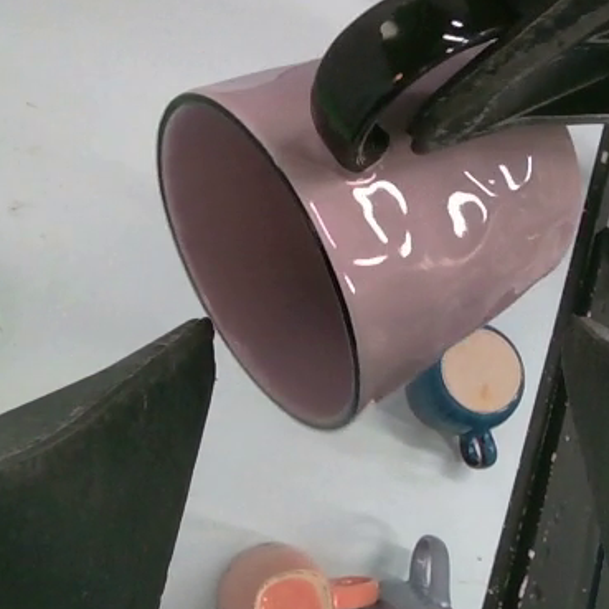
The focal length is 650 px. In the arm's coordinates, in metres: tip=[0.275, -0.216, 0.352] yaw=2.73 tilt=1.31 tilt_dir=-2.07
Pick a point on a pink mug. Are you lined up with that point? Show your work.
Pink mug: at (335, 276)
Going straight down, the gripper lands at: (387, 332)
Gap right in the image ≈ -0.017 m
Gap up in the image ≈ 0.004 m
Image right, in the arm's axes = (cos(yaw), sin(yaw)) = (cos(2.73), sin(2.73)) = (-0.916, 0.400)
Image up, in the arm's axes = (-sin(yaw), cos(yaw)) = (-0.400, -0.916)
Move = gap right × image right + gap up × image up = -0.017 × (-0.916, 0.400) + 0.004 × (-0.400, -0.916) = (0.014, -0.010) m
Target = tip + move = (0.275, -0.216) + (0.014, -0.010) = (0.289, -0.226) m
Distance to move = √(0.014² + (-0.010)²) = 0.017 m
Lined up (within 0.02 m)? 0.017 < 0.02, so yes
